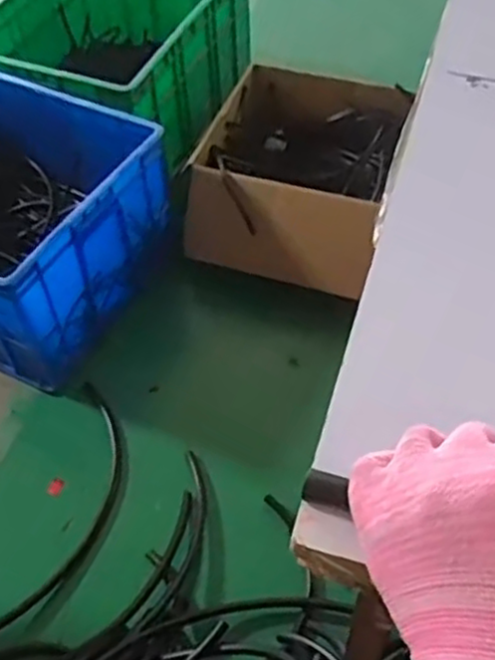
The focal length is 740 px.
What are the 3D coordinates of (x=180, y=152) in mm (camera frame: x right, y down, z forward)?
(-136, -358, 1553)

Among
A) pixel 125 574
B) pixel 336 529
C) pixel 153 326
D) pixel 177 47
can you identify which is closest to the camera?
pixel 336 529

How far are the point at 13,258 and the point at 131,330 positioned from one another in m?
0.27

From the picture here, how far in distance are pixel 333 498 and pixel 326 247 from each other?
931 millimetres

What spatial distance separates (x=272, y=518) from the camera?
1.05 meters

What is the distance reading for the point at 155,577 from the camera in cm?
100.7

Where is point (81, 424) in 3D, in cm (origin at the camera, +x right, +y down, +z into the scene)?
(-26.4, 15.1, 117.1)

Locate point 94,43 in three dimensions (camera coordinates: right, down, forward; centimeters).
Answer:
(-35.6, -66.1, 179.2)

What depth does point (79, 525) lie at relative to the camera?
1.07 metres

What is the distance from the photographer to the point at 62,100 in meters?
1.32

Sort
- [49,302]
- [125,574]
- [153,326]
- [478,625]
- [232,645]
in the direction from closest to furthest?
[478,625] → [232,645] → [125,574] → [49,302] → [153,326]

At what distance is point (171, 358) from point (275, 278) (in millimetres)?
224

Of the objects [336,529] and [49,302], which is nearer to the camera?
[336,529]

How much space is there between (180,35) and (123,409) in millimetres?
727

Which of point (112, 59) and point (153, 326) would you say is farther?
point (112, 59)

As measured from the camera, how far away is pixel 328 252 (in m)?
1.25

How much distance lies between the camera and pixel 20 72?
53.89 inches

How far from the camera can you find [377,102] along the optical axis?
1421mm

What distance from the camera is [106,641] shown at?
93.6 cm

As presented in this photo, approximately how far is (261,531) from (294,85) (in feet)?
2.88

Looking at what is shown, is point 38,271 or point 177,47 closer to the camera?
point 38,271

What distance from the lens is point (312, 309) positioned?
1269 mm
